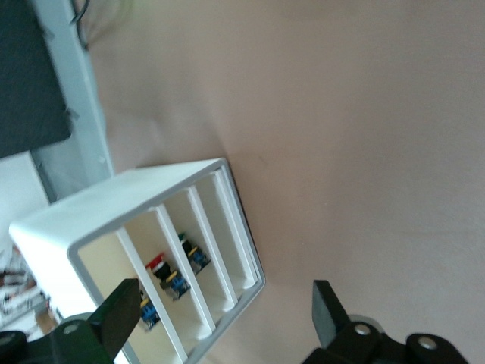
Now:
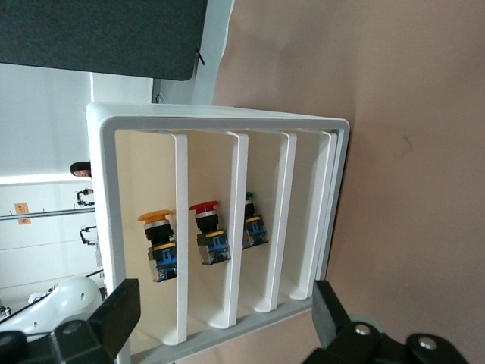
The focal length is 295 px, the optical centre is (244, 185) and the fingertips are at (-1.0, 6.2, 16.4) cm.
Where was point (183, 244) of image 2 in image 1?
[154, 295]
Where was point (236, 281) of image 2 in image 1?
[201, 299]
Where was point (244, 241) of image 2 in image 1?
[194, 269]
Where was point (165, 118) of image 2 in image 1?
[106, 225]
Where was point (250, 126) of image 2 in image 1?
[161, 198]
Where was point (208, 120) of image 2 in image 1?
[134, 210]
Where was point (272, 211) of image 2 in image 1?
[202, 238]
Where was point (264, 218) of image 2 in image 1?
[200, 246]
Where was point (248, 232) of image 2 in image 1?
[194, 261]
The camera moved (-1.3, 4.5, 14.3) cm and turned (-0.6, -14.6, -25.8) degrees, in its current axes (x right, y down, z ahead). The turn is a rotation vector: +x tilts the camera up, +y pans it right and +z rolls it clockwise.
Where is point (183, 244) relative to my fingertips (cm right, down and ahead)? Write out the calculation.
Match in image 1: (154, 295)
Lens distortion: small
Without the rotation = (154, 295) rotated by (0.6, 14.6, 25.8) degrees = (194, 254)
Shift in x = 194 − 183 = 11 px
Pixels from centre = 194 − 244 = -50 px
Depth = (focal length × move right − pixels from centre × move ahead) ÷ shift = (295 × (-1.3) − (-50) × 14.3) ÷ 11 = (-383.5 − (-715)) ÷ 11 = 331.5 ÷ 11 = 30.1 cm
Right of the camera = (x − centre x) × depth ÷ focal length = (183 − 244) × 30.1 ÷ 295 = -6.2 cm
Down from the camera = (y − centre y) × depth ÷ focal length = (244 − 185) × 30.1 ÷ 295 = 6.0 cm
From the fingertips = (right, down, depth) − fingertips = (-6.2, 6.0, 30.1) − (-1.0, 6.2, 16.4) = (-5.2, -0.2, 13.7) cm
Is that point where the fingertips would close? no
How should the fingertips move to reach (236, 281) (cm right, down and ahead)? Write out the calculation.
Match in image 1: (201, 299)
Lens distortion: small
Without the rotation = (201, 299) rotated by (0.6, 14.6, 25.8) degrees = (231, 280)
Shift in x = 231 − 236 = -5 px, too small to triangulate
Depth by eye ≈ 36.2 cm
Right of the camera ≈ -1.1 cm
Down from the camera ≈ 11.9 cm
From the fingertips = (right, down, depth) − fingertips = (-1.1, 11.9, 36.2) − (-1.0, 6.2, 16.4) = (-0.1, 5.7, 19.8) cm
Is that point where the fingertips would close? no
